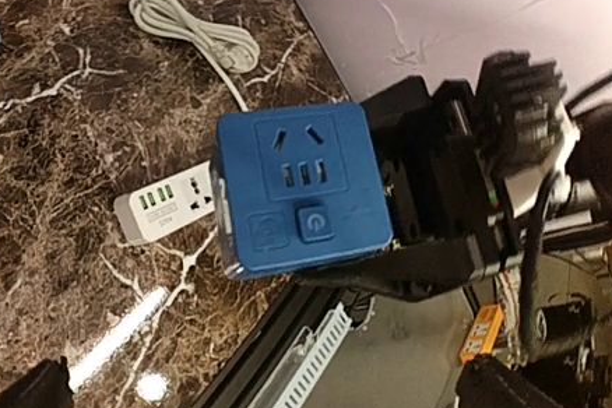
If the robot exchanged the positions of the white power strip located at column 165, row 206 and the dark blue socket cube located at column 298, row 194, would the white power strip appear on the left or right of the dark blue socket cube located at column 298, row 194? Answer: right
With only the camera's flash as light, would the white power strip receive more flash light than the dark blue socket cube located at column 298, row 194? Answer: no
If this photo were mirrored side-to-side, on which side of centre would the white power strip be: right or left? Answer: right
